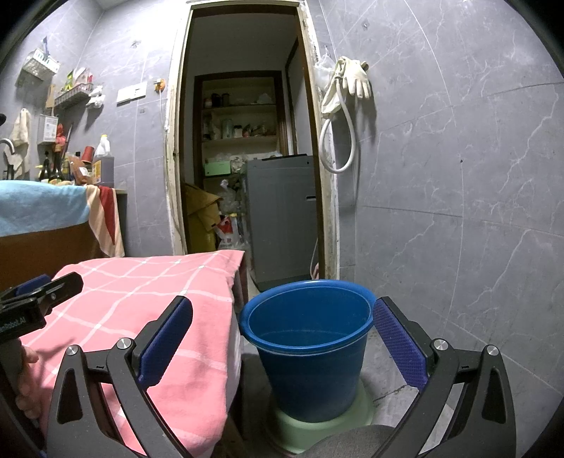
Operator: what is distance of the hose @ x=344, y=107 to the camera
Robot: 76.6 cm
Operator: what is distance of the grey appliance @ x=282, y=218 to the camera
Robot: 132.9 cm
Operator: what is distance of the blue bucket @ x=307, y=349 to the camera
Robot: 27.4 cm
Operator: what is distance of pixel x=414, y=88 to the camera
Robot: 46.0 cm
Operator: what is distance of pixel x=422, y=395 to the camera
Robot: 4.2 cm
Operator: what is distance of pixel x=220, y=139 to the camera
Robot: 199.4 cm
